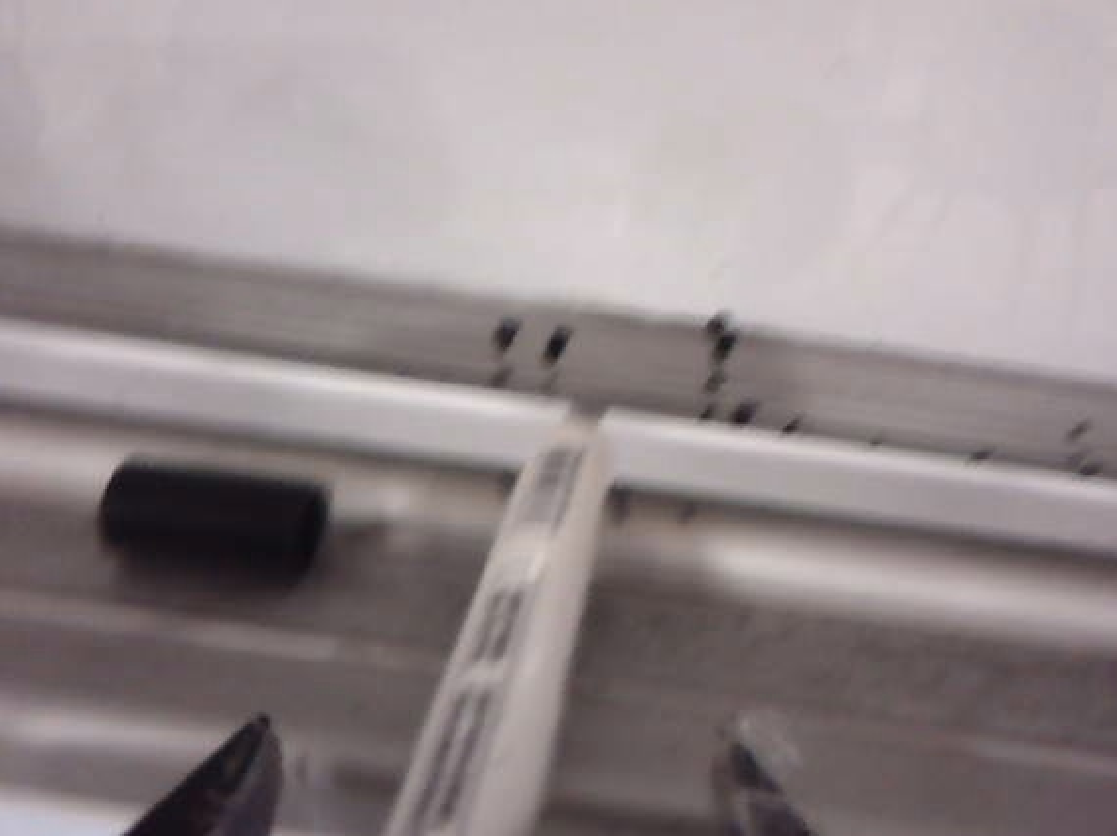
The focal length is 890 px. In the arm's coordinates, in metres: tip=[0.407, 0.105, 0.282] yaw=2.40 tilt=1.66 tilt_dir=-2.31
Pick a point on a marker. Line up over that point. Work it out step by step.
Marker: pixel (510, 669)
Where the gripper would land: (493, 756)
Gap right in the picture ≈ 0.001 m
Gap up in the picture ≈ 0.013 m
Picture right, in the arm's axes = (cos(yaw), sin(yaw)) = (cos(2.40), sin(2.40)) = (-0.737, 0.675)
Picture up, in the arm's axes = (-sin(yaw), cos(yaw)) = (-0.675, -0.737)
Move = gap right * picture right + gap up * picture up = 0.001 * (-0.737, 0.675) + 0.013 * (-0.675, -0.737) = (-0.010, -0.009) m
New position = tip + move = (0.407, 0.105) + (-0.010, -0.009) = (0.397, 0.096) m
Length of the move = sqrt((-0.010)^2 + (-0.009)^2) = 0.013 m
Lined up before moving (within 0.02 m)? 0.013 < 0.02, so yes
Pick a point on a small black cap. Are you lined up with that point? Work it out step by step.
Small black cap: pixel (214, 513)
Where the gripper would land: (493, 756)
Gap right in the picture ≈ -0.050 m
Gap up in the picture ≈ 0.052 m
Picture right, in the arm's axes = (cos(yaw), sin(yaw)) = (cos(2.40), sin(2.40)) = (-0.737, 0.675)
Picture up, in the arm's axes = (-sin(yaw), cos(yaw)) = (-0.675, -0.737)
Move = gap right * picture right + gap up * picture up = -0.050 * (-0.737, 0.675) + 0.052 * (-0.675, -0.737) = (0.002, -0.072) m
New position = tip + move = (0.407, 0.105) + (0.002, -0.072) = (0.409, 0.033) m
Length of the move = sqrt(0.002^2 + (-0.072)^2) = 0.072 m
Lined up (within 0.02 m)? 0.072 >= 0.02, so no
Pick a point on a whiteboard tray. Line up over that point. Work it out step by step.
Whiteboard tray: pixel (962, 590)
Where the gripper would land: (493, 756)
Gap right in the picture ≈ 0.075 m
Gap up in the picture ≈ 0.059 m
Picture right, in the arm's axes = (cos(yaw), sin(yaw)) = (cos(2.40), sin(2.40)) = (-0.737, 0.675)
Picture up, in the arm's axes = (-sin(yaw), cos(yaw)) = (-0.675, -0.737)
Move = gap right * picture right + gap up * picture up = 0.075 * (-0.737, 0.675) + 0.059 * (-0.675, -0.737) = (-0.095, 0.007) m
New position = tip + move = (0.407, 0.105) + (-0.095, 0.007) = (0.312, 0.112) m
Length of the move = sqrt((-0.095)^2 + 0.007^2) = 0.095 m
Lined up before moving (within 0.02 m)? 0.095 >= 0.02, so no
